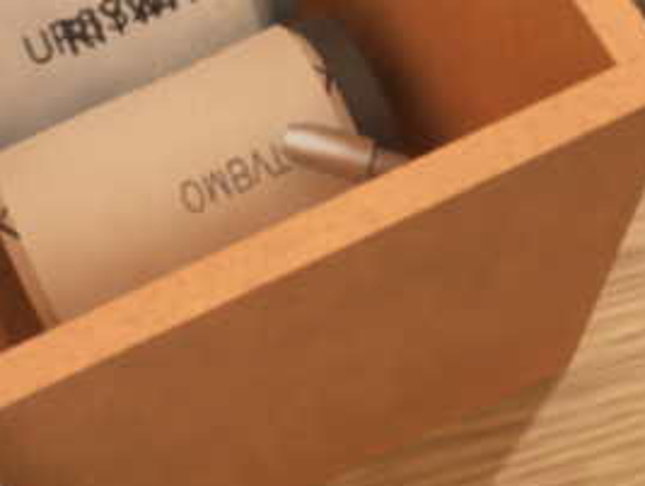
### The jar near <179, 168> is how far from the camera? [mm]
519 mm

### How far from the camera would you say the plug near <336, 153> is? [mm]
511 mm

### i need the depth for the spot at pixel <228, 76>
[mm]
533 mm

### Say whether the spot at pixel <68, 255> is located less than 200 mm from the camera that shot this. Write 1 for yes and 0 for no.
0

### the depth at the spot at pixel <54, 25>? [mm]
546 mm

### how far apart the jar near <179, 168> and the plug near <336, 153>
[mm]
55 mm

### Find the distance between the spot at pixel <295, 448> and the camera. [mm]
496 mm

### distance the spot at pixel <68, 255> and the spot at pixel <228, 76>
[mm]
86 mm

